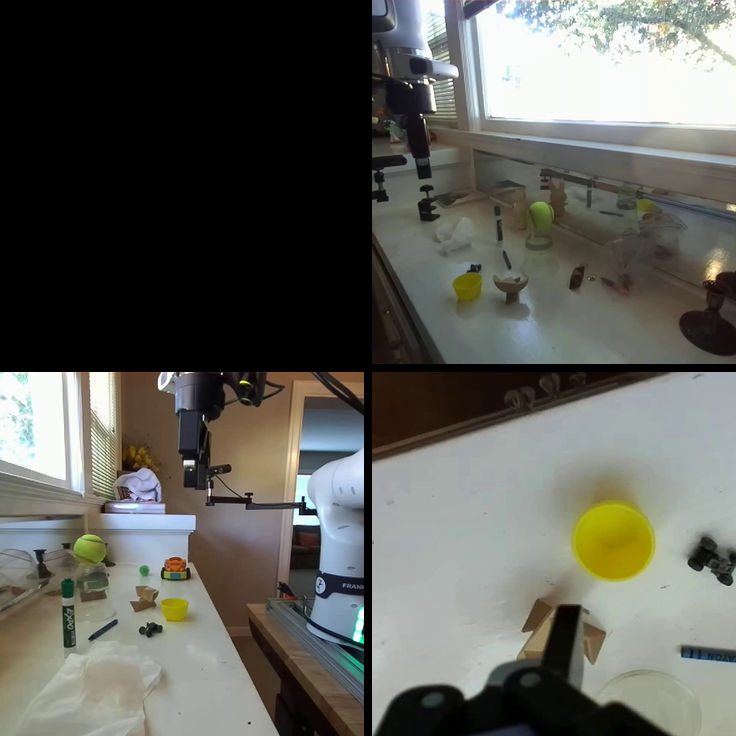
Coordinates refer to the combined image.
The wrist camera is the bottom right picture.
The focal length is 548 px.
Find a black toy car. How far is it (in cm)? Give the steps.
Location: (718, 561)
Opposite edges: (693, 548), (734, 570)
Apparent size = sqrt((734 - 693)^2 + (570 - 548)^2) = 47 px
Real size: about 3.5 cm
Depth = focal length * real size / apparent size = 548 * 3.5 / 47 = 40.8 cm
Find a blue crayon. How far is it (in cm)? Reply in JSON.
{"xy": [732, 657], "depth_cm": 45.0}
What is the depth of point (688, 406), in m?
0.384
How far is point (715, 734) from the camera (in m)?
0.484
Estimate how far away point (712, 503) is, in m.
0.408
